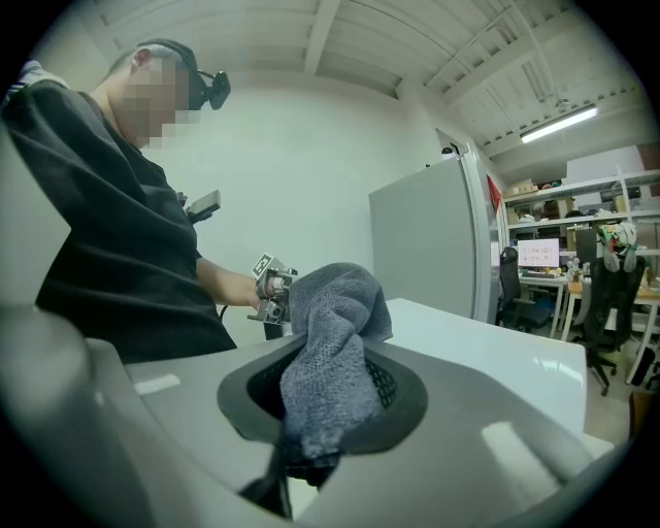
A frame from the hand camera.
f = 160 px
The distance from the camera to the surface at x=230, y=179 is 72.3 cm.
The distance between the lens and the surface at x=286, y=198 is 81.5 cm.
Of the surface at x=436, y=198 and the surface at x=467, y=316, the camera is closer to the surface at x=467, y=316.
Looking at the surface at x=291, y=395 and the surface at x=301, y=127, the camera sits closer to the surface at x=291, y=395.
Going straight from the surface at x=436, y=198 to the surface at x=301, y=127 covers 92.3 cm.
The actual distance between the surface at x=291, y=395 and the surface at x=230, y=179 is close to 99.2 cm.
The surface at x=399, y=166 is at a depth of 104.2 cm.
